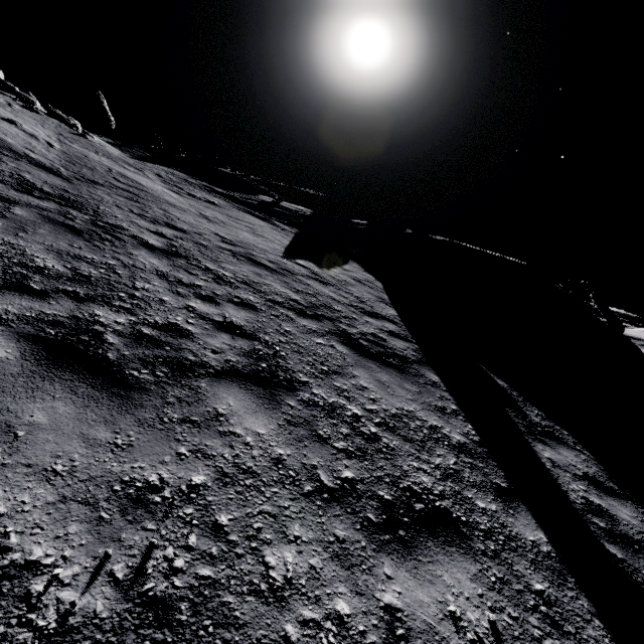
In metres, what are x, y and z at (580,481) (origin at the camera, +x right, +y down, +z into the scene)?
(3.70, 2.29, 4.62)

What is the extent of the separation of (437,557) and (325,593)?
1060 mm

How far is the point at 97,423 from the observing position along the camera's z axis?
2426 mm

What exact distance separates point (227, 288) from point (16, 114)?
1351 centimetres

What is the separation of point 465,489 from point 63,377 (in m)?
3.98

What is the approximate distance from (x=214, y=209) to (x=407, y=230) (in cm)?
1461

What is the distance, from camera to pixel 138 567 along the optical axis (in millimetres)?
1750

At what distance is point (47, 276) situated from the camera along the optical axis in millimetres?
3971

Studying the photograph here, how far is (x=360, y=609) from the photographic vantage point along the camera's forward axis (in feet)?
6.56

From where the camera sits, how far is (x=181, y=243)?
7.38 metres

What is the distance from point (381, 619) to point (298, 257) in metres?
10.1

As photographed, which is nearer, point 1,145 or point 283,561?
point 283,561

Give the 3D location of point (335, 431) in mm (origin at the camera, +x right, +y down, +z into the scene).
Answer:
(146, 1170, 3451)

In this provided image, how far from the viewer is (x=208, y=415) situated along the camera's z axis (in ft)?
9.66

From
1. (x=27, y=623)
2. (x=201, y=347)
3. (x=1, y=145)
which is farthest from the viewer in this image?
(x=1, y=145)

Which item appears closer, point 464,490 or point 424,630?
point 424,630

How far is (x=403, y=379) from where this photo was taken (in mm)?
5344

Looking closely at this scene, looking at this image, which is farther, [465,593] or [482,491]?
[482,491]

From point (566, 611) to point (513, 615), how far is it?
0.61m

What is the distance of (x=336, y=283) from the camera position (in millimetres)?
9797

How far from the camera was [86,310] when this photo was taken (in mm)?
3648

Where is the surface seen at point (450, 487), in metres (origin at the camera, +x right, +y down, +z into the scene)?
(1.34, 1.73, 3.37)

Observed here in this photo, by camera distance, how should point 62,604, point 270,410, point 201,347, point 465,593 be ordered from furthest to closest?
point 201,347
point 270,410
point 465,593
point 62,604
